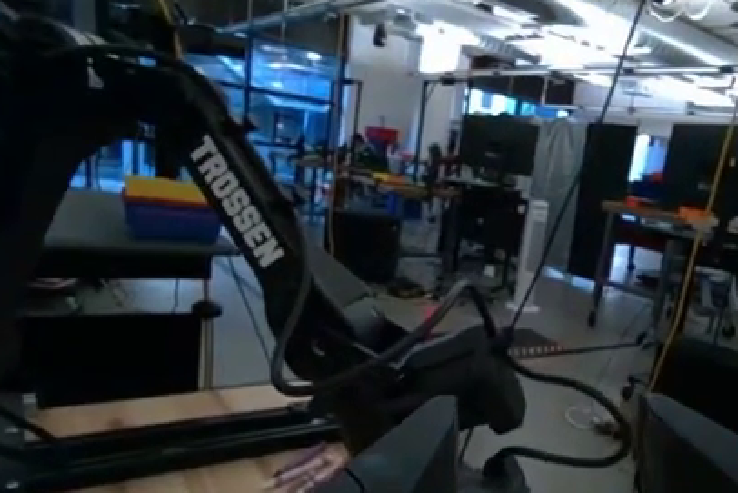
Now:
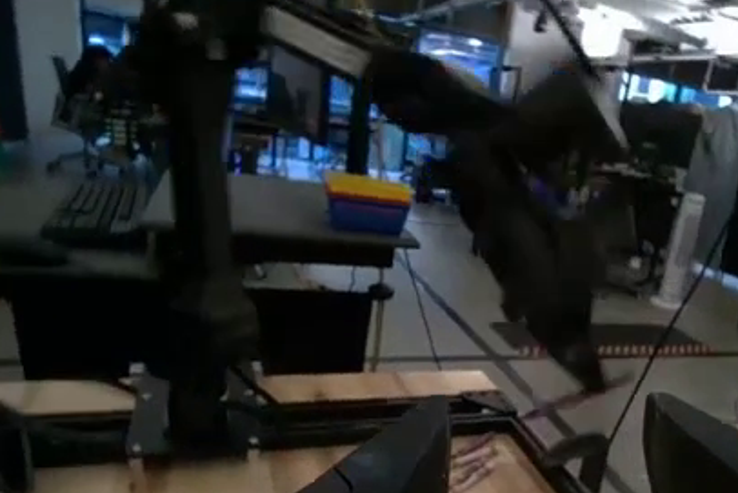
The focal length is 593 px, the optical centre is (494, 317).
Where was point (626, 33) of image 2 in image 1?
[464, 49]
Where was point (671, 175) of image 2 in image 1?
[515, 183]
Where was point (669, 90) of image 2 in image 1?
[510, 103]
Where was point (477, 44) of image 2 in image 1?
[315, 58]
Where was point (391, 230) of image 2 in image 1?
[203, 237]
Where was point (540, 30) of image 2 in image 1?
[380, 43]
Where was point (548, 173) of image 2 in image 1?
moved
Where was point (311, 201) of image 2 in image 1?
[108, 208]
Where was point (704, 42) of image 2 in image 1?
[538, 59]
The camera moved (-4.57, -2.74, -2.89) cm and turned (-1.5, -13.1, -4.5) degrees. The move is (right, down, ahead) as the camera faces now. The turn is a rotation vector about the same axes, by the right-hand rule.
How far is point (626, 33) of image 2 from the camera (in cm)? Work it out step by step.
In image 1: (464, 49)
Lens distortion: small
Corrected for the turn = (464, 49) rotated by (1.5, 13.1, 4.5) degrees = (624, 29)
Parallax in y = 29 − 33 = -4 px, too small to triangulate
Estimated depth ≈ 497.4 cm
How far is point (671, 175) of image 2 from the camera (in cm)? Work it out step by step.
In image 1: (515, 183)
Lens distortion: small
Corrected for the turn = (515, 183) rotated by (1.5, 13.1, 4.5) degrees = (667, 169)
Parallax in y = 169 − 175 = -6 px, too small to triangulate
Estimated depth ≈ 459.1 cm
